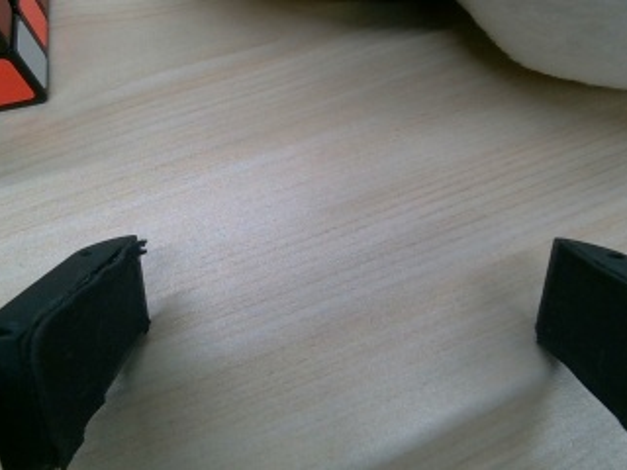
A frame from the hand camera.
Q1. What's the camera depth reading for the point at (567, 253)? Roughly is fine. Answer in a sentence.
A1. From where the picture was taken, the point at (567, 253) is about 81mm away.

Q2. Is the point at (214, 345) nearer the camera than the point at (8, 308), or is it the reverse? Answer in a sentence.
A2. In the depth comparison of the point at (214, 345) and the point at (8, 308), the closer one is the point at (8, 308).

Q3. Which has the lower depth value, the point at (46, 210) or the point at (116, 345)? Answer in a sentence.
A3. Between the point at (46, 210) and the point at (116, 345), the one that comes first in depth is the point at (116, 345).

Q4. What is the distance between the point at (475, 275) and the point at (8, 308), measured point to point? Roughly is fine. Answer in a sentence.
A4. The distance of the point at (475, 275) from the point at (8, 308) is about 97mm.

Q5. Please tell me the depth of the point at (14, 224) as seen from the camera. Roughly is fine. Answer in a sentence.
A5. The distance between the lens and the point at (14, 224) is 111mm.

Q6. What distance is the point at (475, 275) from the camera at? Roughly is fine. Answer in a sentence.
A6. In camera coordinates, the point at (475, 275) has a depth of 107mm.

